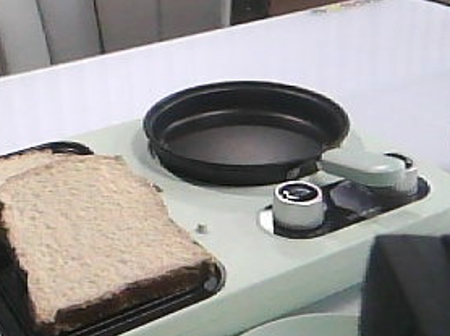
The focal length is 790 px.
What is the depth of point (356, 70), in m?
0.946
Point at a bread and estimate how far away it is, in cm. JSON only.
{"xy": [101, 249], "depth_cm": 47.3}
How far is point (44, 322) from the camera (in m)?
0.427
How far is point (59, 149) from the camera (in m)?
0.654
